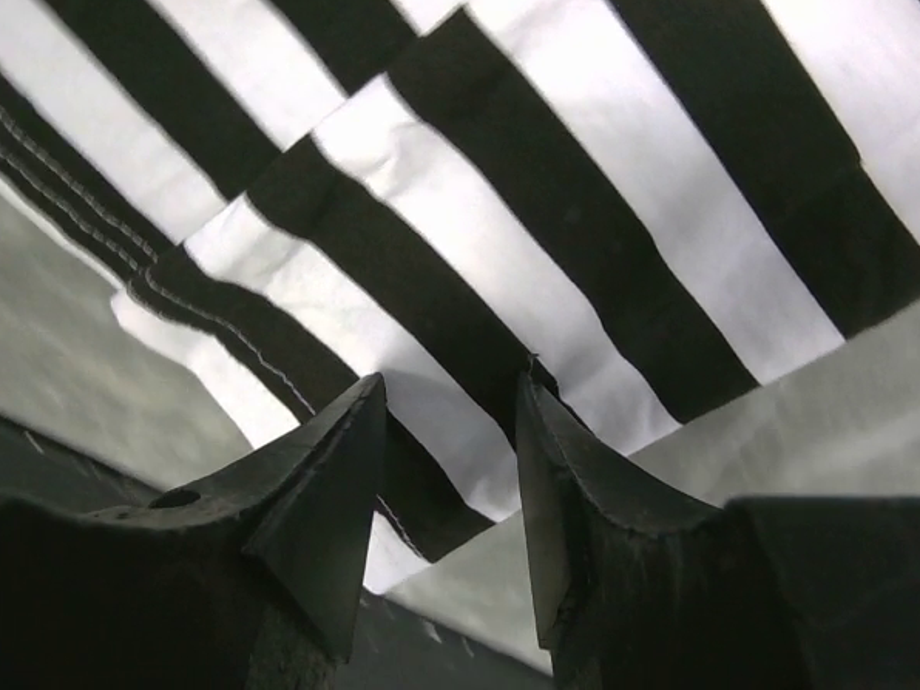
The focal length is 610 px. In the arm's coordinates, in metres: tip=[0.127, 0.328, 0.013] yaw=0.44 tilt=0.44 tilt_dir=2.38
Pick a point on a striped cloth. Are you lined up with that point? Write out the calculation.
Striped cloth: pixel (655, 173)
Going straight down, the gripper lands at: (450, 387)
Offset right in the image: about 0.042 m
Offset up in the image: about 0.054 m
Image right, in the arm's axes = (cos(yaw), sin(yaw)) = (cos(0.44), sin(0.44)) = (0.905, 0.426)
Image up, in the arm's axes = (-sin(yaw), cos(yaw)) = (-0.426, 0.905)
Move = offset right * image right + offset up * image up = 0.042 * (0.905, 0.426) + 0.054 * (-0.426, 0.905) = (0.015, 0.067) m
New position = tip + move = (0.127, 0.328) + (0.015, 0.067) = (0.142, 0.395) m
Distance to move = sqrt(0.015^2 + 0.067^2) = 0.069 m
Lined up (within 0.02 m)? 0.069 >= 0.02, so no
